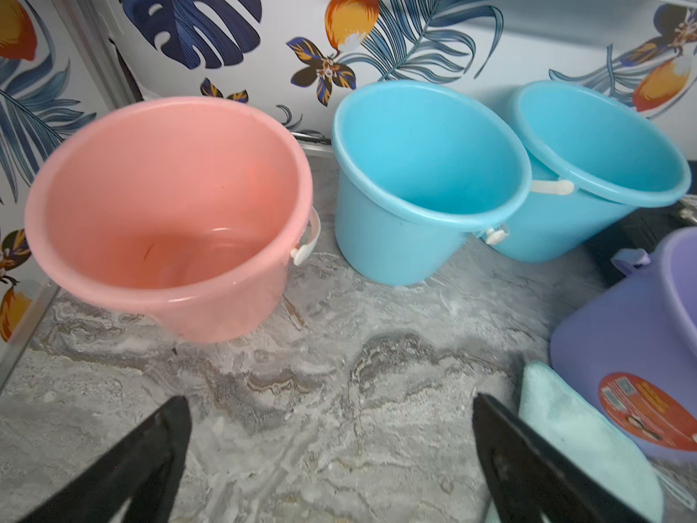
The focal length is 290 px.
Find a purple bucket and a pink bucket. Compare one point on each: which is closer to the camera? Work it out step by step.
Purple bucket: pixel (654, 351), depth ≈ 25.1 cm
Pink bucket: pixel (170, 211), depth ≈ 34.7 cm
Compare the depths: 25.1 < 34.7
Closer: purple bucket
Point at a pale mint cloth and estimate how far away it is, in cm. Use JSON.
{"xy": [556, 411], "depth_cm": 32.3}
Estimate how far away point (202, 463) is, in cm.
27.2
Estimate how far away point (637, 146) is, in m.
0.38
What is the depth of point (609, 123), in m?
0.40
